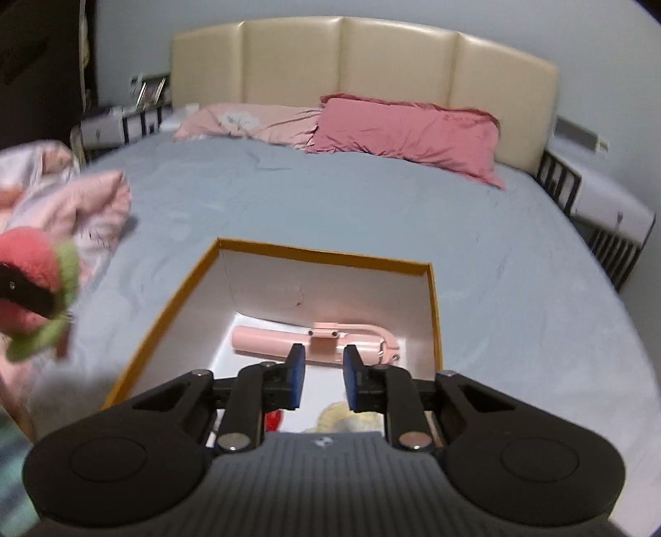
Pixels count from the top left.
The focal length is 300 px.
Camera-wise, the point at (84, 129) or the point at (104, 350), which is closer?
In the comparison between the point at (84, 129) and the point at (104, 350), the closer to the camera is the point at (104, 350).

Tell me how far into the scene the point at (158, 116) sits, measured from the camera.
Measured from the camera, the point at (158, 116) is 1325 mm away.

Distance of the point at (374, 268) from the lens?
In this image, the depth of the point at (374, 268) is roughly 285 mm.

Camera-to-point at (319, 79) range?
The scene depth at the point at (319, 79) is 1109 mm.

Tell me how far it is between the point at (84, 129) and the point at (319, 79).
Taking depth into account, the point at (84, 129) and the point at (319, 79) are 1329 mm apart.

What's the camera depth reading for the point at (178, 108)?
The camera sees the point at (178, 108) at a depth of 1328 mm.

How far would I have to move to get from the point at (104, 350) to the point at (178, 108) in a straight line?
In the real scene, the point at (104, 350) and the point at (178, 108) are separated by 1488 mm, point to point.

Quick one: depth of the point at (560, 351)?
The point at (560, 351) is at a depth of 344 mm.

